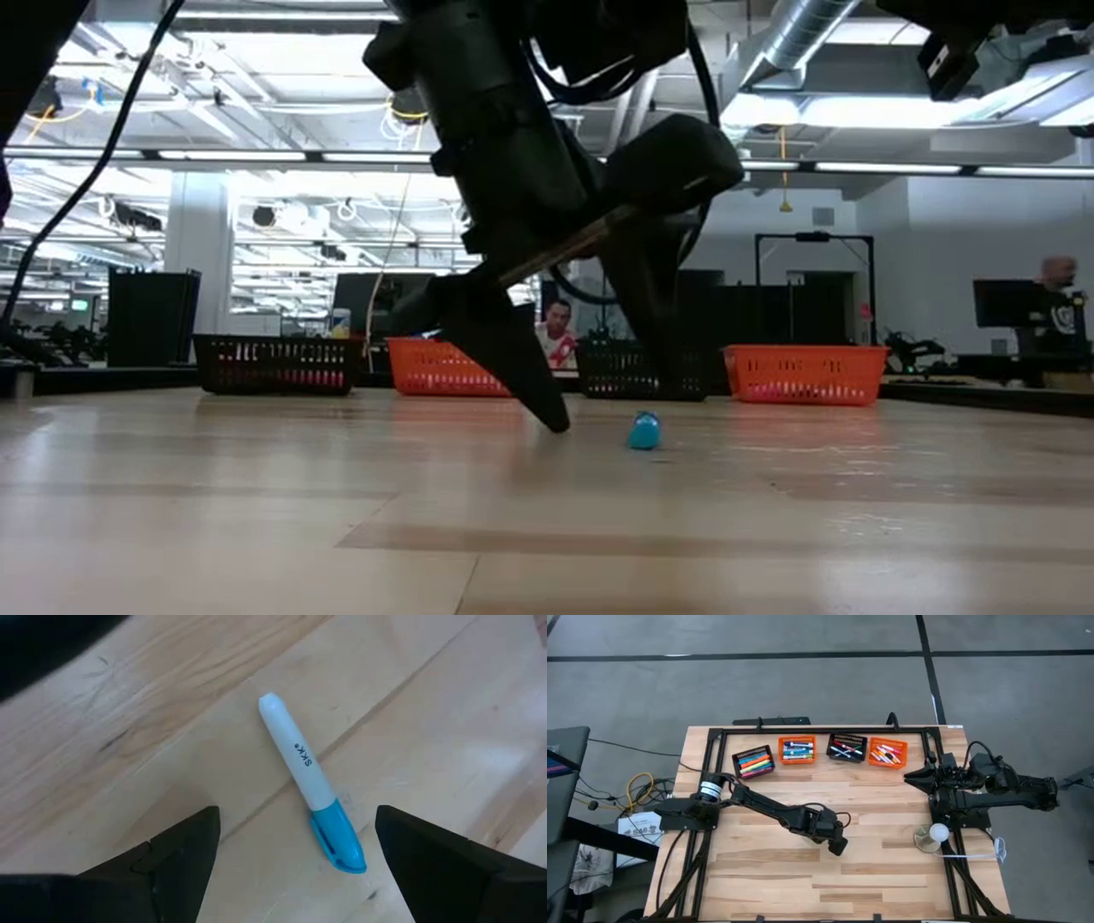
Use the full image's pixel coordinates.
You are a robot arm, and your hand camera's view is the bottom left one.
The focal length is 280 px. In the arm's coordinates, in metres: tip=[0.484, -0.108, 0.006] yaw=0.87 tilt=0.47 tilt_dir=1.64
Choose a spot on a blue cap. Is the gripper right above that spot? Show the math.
Blue cap: pixel (340, 837)
Spot straight below the gripper: (288, 814)
Error right in the image ≈ 0.020 m
Error up in the image ≈ -0.010 m
Image right, in the arm's axes = (cos(yaw), sin(yaw)) = (cos(0.87), sin(0.87)) = (0.645, 0.764)
Image up, in the arm's axes = (-sin(yaw), cos(yaw)) = (-0.764, 0.645)
Move = error right × image right + error up × image up = 0.020 × (0.645, 0.764) + (-0.010) × (-0.764, 0.645) = (0.021, 0.009) m
Goal = tip + move = (0.484, -0.108) + (0.021, 0.009) = (0.505, -0.099) m
Distance to move = √(0.021² + 0.009²) = 0.023 m
Lined up (within 0.02 m)? 0.023 ≥ 0.02, so no
